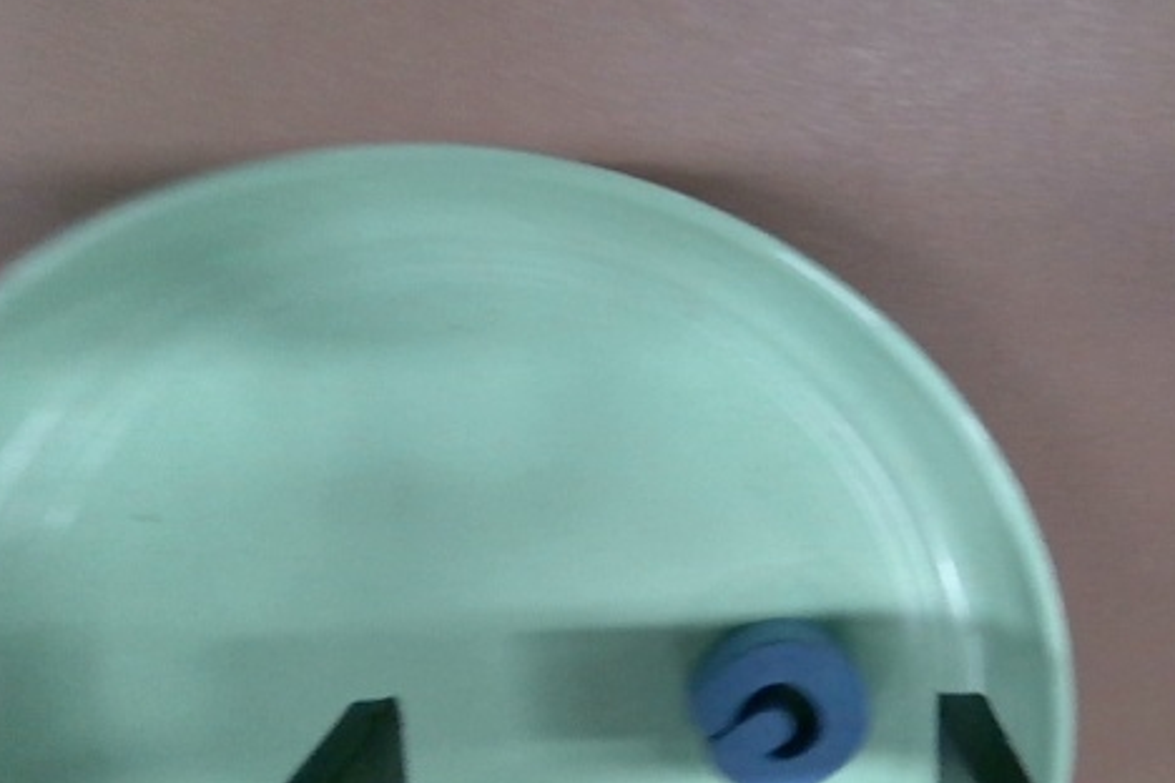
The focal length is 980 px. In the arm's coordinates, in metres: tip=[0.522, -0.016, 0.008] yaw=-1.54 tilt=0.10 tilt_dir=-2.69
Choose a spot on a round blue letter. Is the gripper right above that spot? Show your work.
Round blue letter: at (777, 706)
Where the gripper would land: (670, 688)
Gap right in the image ≈ 0.018 m
Gap up in the image ≈ -0.002 m
Image right, in the arm's axes = (cos(yaw), sin(yaw)) = (cos(-1.54), sin(-1.54)) = (0.031, -1.000)
Image up, in the arm's axes = (-sin(yaw), cos(yaw)) = (1.000, 0.031)
Move = gap right · image right + gap up · image up = 0.018 · (0.031, -1.000) + (-0.002) · (1.000, 0.031) = (-0.001, -0.018) m
Goal = tip + move = (0.522, -0.016) + (-0.001, -0.018) = (0.521, -0.034) m
Length of the move = √((-0.001)² + (-0.018)²) = 0.018 m
Lined up (within 0.02 m)? 0.018 < 0.02, so yes
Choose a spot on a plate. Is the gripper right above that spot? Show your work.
Plate: at (302, 412)
Where the gripper would land: (670, 688)
Gap right in the image ≈ -0.059 m
Gap up in the image ≈ 0.053 m
Image right, in the arm's axes = (cos(yaw), sin(yaw)) = (cos(-1.54), sin(-1.54)) = (0.031, -1.000)
Image up, in the arm's axes = (-sin(yaw), cos(yaw)) = (1.000, 0.031)
Move = gap right · image right + gap up · image up = -0.059 · (0.031, -1.000) + 0.053 · (1.000, 0.031) = (0.051, 0.061) m
Goal = tip + move = (0.522, -0.016) + (0.051, 0.061) = (0.573, 0.045) m
Length of the move = √(0.051² + 0.061²) = 0.080 m
Lined up (within 0.02 m)? 0.080 ≥ 0.02, so no
